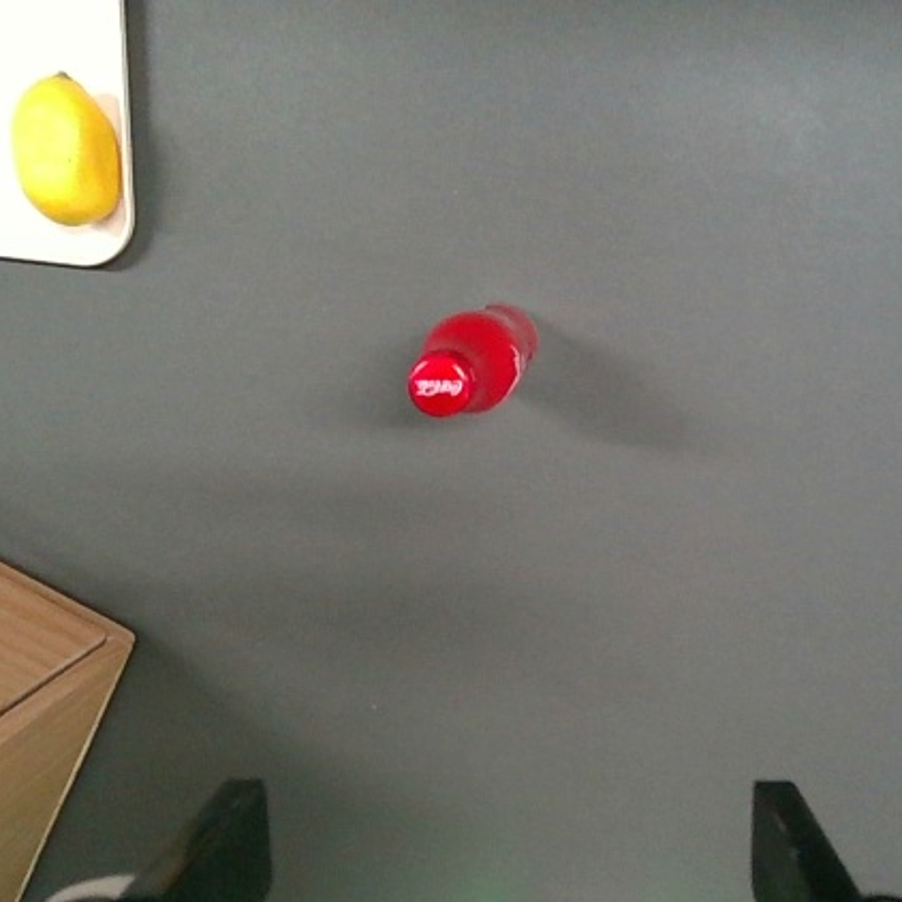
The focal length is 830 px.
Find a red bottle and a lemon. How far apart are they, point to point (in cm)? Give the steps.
Red bottle: at (479, 351), depth ≈ 38.4 cm
Lemon: at (65, 148), depth ≈ 47.2 cm
Offset in the image plane ≈ 28.3 cm
Depth offset = 47.2 - 38.4 = 8.8 cm
Total distance = √(offset in the image plane² + depth offset²) = √(28.3² + 8.8²) = 29.6 cm
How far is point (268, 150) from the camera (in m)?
0.510
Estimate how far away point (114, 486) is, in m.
0.584
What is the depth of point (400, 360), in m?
0.545
